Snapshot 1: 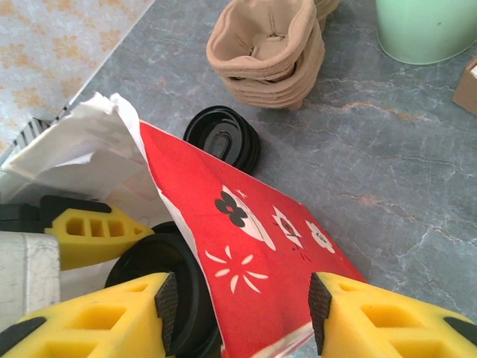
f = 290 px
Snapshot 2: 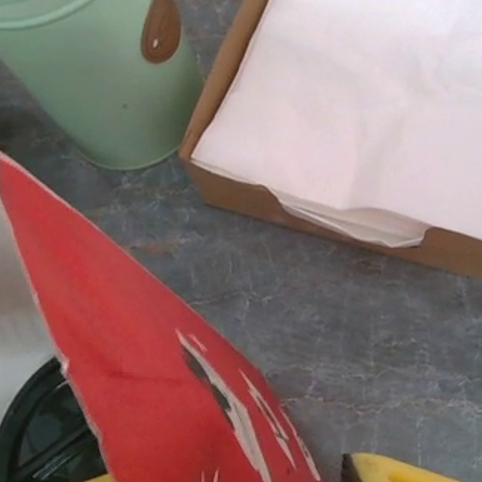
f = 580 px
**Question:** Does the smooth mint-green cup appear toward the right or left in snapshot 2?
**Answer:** left

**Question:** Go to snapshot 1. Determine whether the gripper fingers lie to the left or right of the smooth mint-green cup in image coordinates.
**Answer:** left

